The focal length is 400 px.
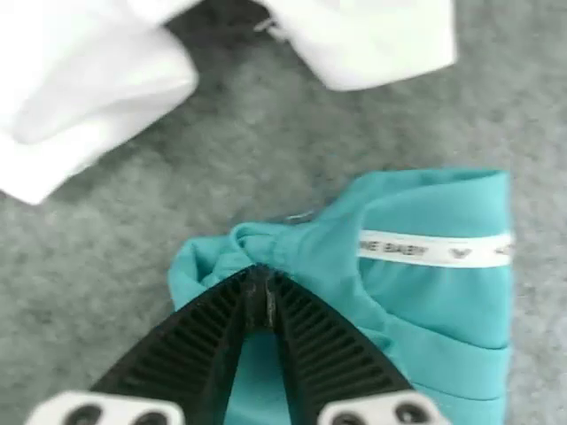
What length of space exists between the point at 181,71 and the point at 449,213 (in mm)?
85

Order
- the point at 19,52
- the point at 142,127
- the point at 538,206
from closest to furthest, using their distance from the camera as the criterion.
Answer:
the point at 19,52
the point at 142,127
the point at 538,206

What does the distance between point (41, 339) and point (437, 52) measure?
14.7cm

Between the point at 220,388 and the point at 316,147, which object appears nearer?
the point at 220,388

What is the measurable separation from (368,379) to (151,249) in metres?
0.080

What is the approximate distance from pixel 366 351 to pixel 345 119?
2.99 inches

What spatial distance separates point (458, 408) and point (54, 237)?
0.465 ft

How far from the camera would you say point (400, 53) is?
0.104 m

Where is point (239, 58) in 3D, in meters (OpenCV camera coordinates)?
(-0.016, -0.048, 0.125)

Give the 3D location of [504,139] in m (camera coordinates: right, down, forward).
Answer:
(0.077, -0.027, 0.146)

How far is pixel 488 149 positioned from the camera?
14.6 cm

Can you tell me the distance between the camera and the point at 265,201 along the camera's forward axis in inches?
5.27

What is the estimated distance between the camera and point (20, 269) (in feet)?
0.404

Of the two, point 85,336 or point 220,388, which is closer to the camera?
point 220,388

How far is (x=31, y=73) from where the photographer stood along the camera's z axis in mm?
73

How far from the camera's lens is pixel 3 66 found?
0.232 feet

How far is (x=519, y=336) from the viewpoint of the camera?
0.162 m

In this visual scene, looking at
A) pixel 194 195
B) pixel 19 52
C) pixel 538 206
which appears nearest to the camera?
pixel 19 52

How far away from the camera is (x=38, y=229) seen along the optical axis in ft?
0.401

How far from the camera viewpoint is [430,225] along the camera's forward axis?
0.121 metres

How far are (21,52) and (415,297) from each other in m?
0.118

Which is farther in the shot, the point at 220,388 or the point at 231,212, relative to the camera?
the point at 231,212

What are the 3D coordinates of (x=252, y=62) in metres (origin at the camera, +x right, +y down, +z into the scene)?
(-0.012, -0.047, 0.126)
